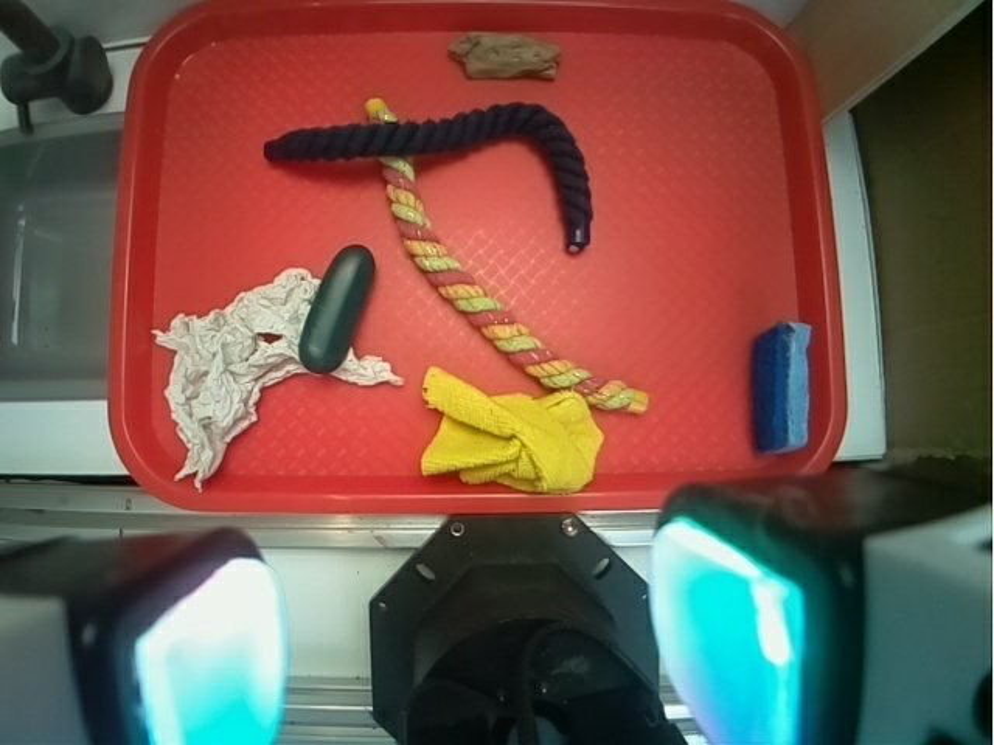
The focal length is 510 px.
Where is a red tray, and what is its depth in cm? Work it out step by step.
Pixel: (685, 100)
Opposite edges: (115, 256), (834, 256)
Size in the image = 834 - 115 = 719 px
Real size ≈ 39.7 cm
Distance = focal length * real size / size in the image = 510 * 39.7 / 719 = 28.2 cm
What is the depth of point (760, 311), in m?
0.28
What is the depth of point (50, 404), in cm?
29.6
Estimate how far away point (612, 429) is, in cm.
27.7
